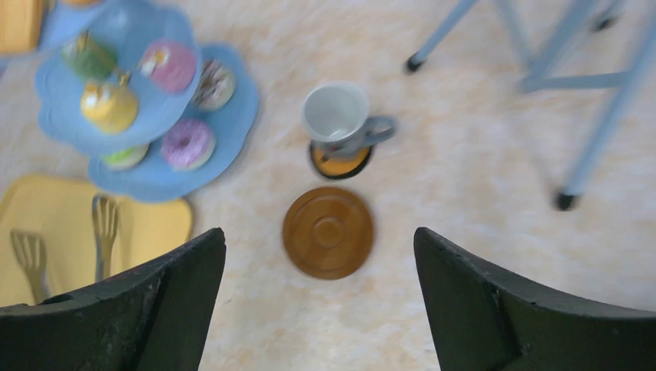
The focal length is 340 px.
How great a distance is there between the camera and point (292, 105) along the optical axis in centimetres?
46.3

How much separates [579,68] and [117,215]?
62.5 centimetres

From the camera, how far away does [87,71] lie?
1.249 ft

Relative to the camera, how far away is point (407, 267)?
37.0 centimetres

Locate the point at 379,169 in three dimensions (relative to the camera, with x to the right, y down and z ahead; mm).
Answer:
(63, -22, 412)

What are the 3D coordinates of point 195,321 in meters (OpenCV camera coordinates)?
(-0.045, 0.046, 0.113)

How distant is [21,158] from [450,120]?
0.638 meters

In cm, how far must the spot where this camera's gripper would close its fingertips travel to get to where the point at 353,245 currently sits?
23.7

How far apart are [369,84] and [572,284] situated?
12.95 inches

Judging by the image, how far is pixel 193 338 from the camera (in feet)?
0.366

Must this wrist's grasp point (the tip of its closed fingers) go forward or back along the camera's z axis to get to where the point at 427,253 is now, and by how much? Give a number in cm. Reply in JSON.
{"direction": "back", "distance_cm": 1.9}

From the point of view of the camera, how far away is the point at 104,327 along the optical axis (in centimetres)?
6.7

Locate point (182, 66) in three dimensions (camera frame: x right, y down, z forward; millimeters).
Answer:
(-155, -128, 353)

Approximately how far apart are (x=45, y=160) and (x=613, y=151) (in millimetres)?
765

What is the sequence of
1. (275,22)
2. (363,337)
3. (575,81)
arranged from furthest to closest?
(275,22) > (363,337) > (575,81)

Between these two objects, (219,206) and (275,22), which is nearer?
(219,206)

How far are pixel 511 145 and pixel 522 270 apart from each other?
0.144 meters

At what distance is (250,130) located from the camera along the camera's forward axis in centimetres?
46.1

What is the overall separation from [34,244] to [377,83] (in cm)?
52.0

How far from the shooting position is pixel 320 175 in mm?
421

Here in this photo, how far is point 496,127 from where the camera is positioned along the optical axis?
40.4cm

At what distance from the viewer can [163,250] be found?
421mm

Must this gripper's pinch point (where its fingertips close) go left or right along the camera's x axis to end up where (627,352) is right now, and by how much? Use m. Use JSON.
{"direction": "right", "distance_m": 0.048}

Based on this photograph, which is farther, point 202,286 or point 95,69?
point 95,69

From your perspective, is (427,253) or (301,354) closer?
(427,253)

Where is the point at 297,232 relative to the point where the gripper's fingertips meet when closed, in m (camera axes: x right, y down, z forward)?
(-0.032, 0.032, 0.247)

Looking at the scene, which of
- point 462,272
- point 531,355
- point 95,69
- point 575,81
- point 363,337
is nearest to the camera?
point 531,355
